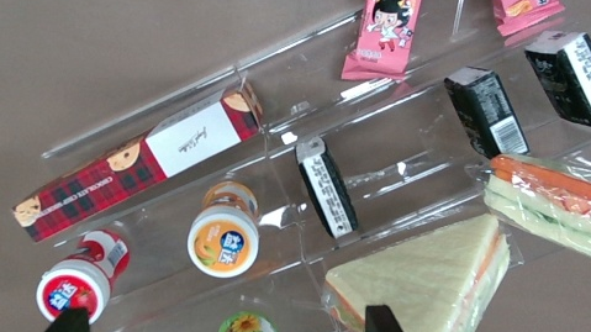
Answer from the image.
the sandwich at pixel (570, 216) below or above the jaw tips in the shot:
above
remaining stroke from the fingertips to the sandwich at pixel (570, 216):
0.166 metres
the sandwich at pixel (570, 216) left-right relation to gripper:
right
